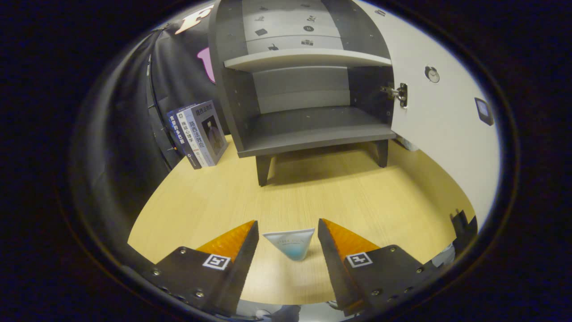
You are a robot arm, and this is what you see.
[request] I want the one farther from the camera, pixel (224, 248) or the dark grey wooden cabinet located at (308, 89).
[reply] The dark grey wooden cabinet located at (308, 89).
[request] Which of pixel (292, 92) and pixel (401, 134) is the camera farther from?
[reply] Pixel (292, 92).
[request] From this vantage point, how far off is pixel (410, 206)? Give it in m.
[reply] 0.235m.
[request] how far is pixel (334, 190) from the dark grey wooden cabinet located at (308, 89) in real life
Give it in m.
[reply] 0.432m.
